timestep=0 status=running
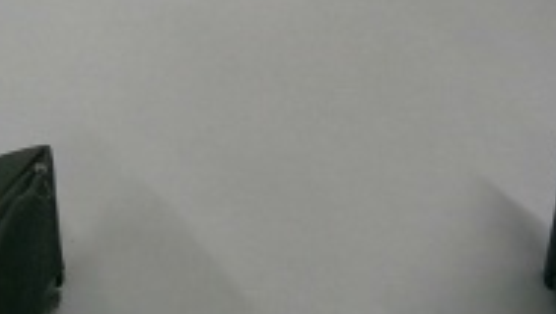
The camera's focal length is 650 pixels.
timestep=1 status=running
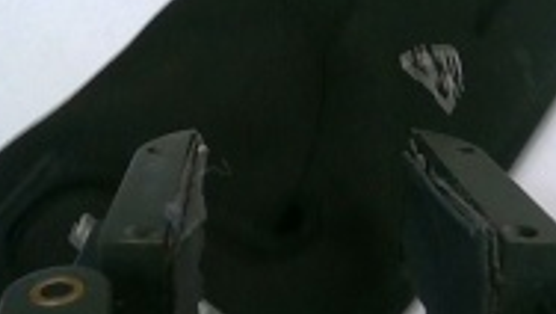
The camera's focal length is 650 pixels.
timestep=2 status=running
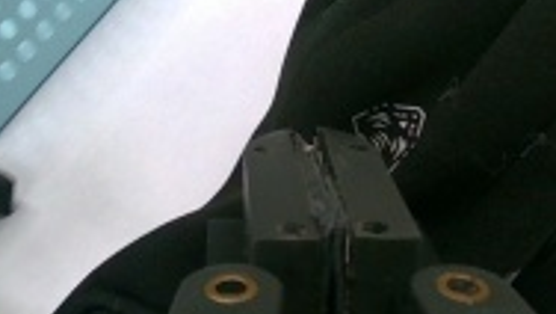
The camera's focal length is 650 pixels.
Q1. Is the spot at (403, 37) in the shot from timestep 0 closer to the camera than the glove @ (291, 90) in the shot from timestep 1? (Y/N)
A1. Y

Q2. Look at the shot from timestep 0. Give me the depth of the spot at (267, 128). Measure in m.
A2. ~0.12 m

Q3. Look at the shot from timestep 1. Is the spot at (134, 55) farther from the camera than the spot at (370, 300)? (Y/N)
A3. Y

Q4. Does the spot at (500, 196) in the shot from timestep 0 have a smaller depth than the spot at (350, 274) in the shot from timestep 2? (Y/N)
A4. N

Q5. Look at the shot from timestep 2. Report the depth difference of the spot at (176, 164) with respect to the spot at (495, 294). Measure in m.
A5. ~0.21 m

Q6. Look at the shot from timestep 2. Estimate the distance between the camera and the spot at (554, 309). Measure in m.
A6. ~0.18 m

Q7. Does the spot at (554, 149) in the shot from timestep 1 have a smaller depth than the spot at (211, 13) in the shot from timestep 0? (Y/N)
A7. N

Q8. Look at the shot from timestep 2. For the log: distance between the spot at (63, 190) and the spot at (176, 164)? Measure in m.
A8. ~0.06 m

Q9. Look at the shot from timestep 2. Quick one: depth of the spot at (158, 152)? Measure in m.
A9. ~0.28 m

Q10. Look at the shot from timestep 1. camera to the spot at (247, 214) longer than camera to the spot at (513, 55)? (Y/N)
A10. N

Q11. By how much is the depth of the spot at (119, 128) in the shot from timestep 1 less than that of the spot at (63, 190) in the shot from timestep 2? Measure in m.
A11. 0.13 m

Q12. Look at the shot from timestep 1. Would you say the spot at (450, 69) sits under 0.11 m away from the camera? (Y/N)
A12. N

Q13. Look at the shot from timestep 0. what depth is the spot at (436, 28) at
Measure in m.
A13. ~0.13 m

